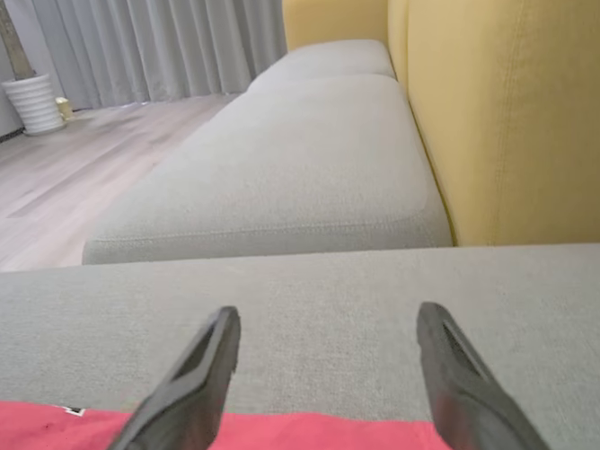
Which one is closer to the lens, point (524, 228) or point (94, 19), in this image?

point (524, 228)

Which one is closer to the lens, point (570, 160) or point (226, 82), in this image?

point (570, 160)

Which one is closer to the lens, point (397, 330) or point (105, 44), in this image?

point (397, 330)

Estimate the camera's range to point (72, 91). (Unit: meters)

4.09

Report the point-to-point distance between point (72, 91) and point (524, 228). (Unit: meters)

4.37

